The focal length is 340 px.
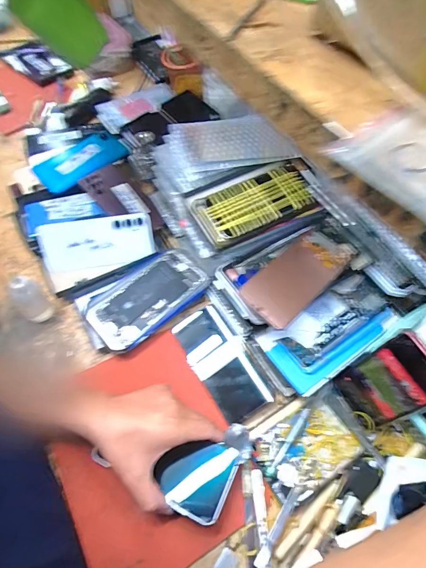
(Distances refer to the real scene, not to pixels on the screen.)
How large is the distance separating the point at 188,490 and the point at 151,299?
243 millimetres

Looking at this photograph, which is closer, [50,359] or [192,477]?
[192,477]

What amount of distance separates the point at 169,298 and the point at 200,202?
14.3 cm

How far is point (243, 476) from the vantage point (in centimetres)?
40.4

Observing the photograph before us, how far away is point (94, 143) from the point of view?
1.953ft

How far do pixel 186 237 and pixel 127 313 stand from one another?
15.7cm

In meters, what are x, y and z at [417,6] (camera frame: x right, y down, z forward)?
(0.067, -0.091, 0.111)

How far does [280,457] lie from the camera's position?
16.15 inches

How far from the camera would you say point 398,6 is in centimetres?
11.6

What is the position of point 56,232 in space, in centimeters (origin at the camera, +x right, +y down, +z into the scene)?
(-22.9, -7.6, 49.8)

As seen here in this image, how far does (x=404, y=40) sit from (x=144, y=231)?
438 millimetres

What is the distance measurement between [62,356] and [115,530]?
0.221 meters

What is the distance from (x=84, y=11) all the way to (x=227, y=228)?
266 millimetres

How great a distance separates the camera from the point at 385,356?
1.250 ft

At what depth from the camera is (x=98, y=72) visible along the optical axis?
0.751m

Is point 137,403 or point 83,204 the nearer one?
point 137,403

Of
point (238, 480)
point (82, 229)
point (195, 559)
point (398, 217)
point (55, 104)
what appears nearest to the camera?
point (398, 217)

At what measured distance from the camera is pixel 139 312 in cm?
48.3

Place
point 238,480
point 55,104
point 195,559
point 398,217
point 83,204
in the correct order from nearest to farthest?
point 398,217, point 195,559, point 238,480, point 83,204, point 55,104

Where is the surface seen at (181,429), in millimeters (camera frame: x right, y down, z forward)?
(-34, 157, 368)

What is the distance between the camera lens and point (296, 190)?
0.476 m

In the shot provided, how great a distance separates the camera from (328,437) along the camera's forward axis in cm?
43.2

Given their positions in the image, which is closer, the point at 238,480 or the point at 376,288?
the point at 238,480
